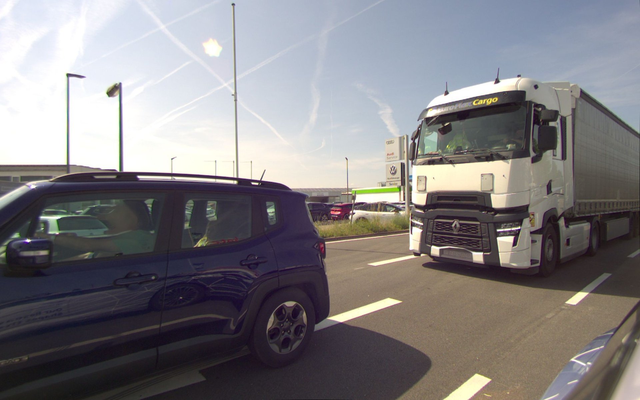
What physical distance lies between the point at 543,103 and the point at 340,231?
24.8 feet

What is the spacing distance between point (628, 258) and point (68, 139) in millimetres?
21992

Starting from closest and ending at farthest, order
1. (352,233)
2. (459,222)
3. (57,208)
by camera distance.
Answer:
(57,208) → (459,222) → (352,233)

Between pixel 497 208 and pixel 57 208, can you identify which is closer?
pixel 57 208

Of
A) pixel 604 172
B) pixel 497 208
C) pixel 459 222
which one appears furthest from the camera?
pixel 604 172

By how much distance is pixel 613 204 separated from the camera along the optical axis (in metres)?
9.57

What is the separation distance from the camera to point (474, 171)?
247 inches

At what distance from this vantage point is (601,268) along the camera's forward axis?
6.99 metres

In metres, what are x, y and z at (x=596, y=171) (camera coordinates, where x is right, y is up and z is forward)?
(7.14, 0.60, 8.42)

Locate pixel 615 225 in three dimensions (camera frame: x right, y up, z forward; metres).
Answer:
(9.20, -0.86, 10.17)

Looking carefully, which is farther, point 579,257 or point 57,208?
point 579,257

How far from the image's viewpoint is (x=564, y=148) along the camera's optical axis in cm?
692

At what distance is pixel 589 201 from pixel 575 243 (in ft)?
4.93

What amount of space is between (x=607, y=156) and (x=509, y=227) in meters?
5.87

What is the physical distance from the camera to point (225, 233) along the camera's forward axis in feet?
12.3

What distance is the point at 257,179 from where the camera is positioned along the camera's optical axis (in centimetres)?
311

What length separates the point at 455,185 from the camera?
6569 mm

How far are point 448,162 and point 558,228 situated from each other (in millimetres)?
2661

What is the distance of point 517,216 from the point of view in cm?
575

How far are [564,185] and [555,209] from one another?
0.89 meters

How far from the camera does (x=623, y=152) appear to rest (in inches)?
412

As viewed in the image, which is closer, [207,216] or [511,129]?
[207,216]

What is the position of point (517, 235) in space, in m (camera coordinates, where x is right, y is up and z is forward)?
(3.52, -0.66, 5.76)
